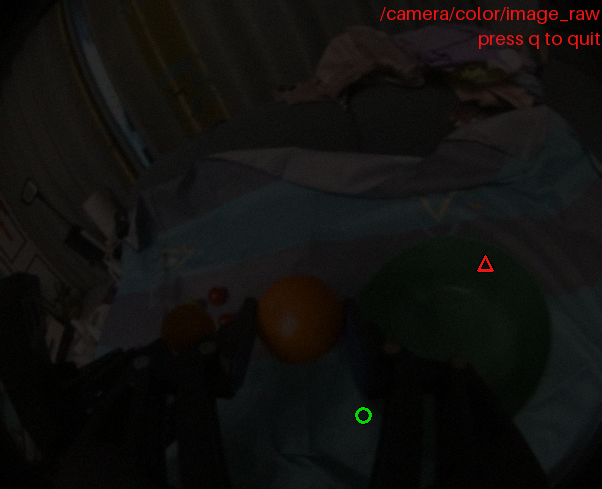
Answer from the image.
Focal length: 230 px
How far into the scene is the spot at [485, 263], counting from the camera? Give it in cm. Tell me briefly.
Maybe 19.4 centimeters.
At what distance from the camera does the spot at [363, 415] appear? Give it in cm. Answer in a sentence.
The spot at [363, 415] sits about 18.1 centimeters away.
